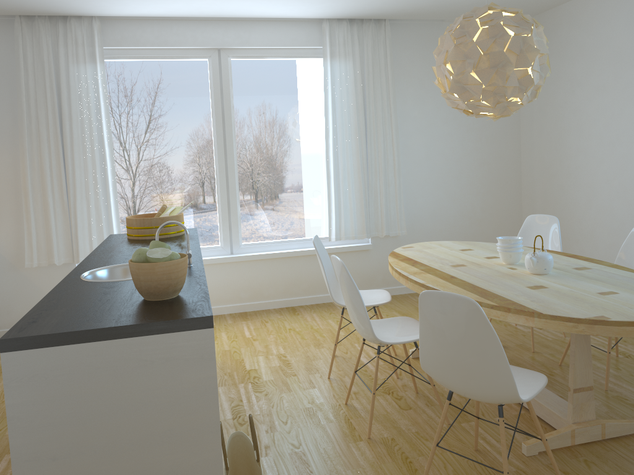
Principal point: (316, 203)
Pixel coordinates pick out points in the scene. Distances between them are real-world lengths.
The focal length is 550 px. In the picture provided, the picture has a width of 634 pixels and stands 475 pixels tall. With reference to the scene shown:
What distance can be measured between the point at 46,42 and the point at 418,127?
136 inches

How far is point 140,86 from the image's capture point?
4923mm

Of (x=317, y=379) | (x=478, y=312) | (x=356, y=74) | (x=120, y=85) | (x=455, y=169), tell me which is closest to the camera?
(x=478, y=312)

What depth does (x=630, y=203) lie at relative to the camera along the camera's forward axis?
173 inches

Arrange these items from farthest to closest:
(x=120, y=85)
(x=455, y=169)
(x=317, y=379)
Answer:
(x=455, y=169) → (x=120, y=85) → (x=317, y=379)

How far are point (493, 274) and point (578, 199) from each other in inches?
94.8

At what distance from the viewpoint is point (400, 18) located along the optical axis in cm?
524

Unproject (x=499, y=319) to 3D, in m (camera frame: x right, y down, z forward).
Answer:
(0.81, 0.52, 2.44)

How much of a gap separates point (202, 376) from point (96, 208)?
135 inches

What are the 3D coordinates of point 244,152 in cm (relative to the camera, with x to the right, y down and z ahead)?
(-68, -48, 518)

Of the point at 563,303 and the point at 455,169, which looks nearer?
the point at 563,303

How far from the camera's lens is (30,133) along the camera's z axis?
4.60 m

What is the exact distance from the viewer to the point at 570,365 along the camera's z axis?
8.59 ft

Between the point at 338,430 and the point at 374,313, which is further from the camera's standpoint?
the point at 374,313

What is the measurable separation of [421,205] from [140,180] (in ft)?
8.95

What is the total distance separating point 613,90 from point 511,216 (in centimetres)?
173

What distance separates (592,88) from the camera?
4.70 m

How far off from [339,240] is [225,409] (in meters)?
2.38

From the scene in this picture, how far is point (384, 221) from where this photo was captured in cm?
532

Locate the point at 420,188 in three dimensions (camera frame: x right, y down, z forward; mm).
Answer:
(1046, -148, 5525)

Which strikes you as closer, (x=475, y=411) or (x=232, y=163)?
(x=475, y=411)

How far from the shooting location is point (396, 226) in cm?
541

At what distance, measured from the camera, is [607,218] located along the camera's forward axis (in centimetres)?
464
